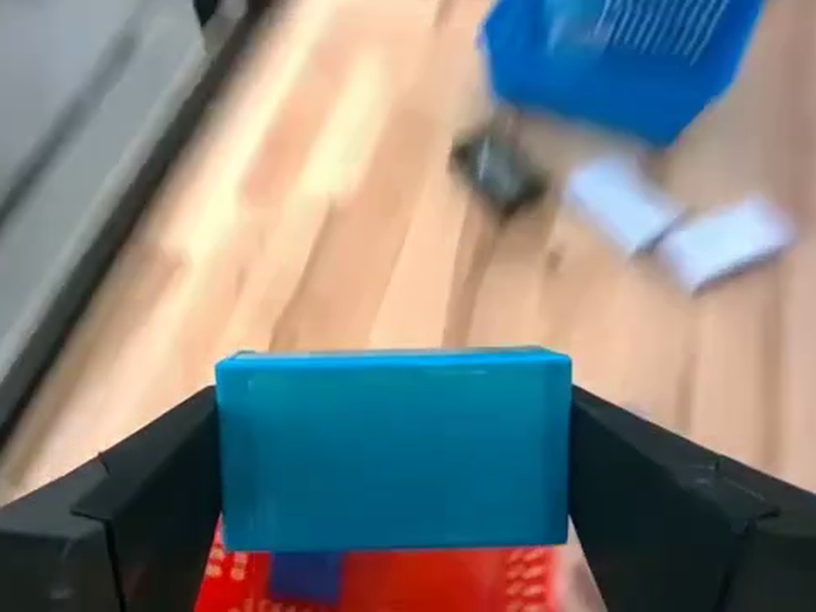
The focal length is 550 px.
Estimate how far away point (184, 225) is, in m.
0.390
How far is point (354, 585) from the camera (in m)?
0.270
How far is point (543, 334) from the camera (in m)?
0.319
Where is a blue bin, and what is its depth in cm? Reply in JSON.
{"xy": [636, 90], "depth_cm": 33.9}
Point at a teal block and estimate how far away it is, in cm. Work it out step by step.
Pixel: (395, 447)
Endpoints: (222, 452), (567, 448)
Size in the image = √((567 − 222)² + (452 − 448)²) = 345 px
Physical size ≈ 5.9 cm
Distance = focal length × physical size / size in the image = 550 × 5.9 / 345 = 9.4 cm
